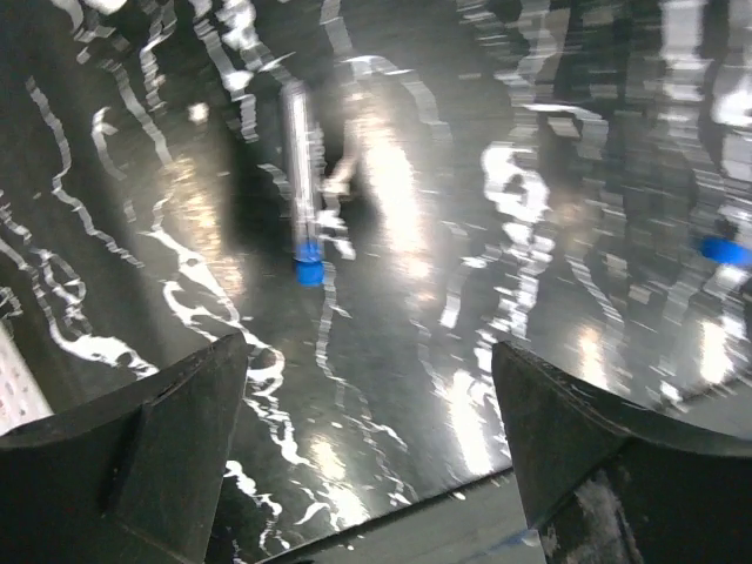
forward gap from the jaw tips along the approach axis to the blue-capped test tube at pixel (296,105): 10.2 centimetres
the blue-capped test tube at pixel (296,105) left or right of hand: Left
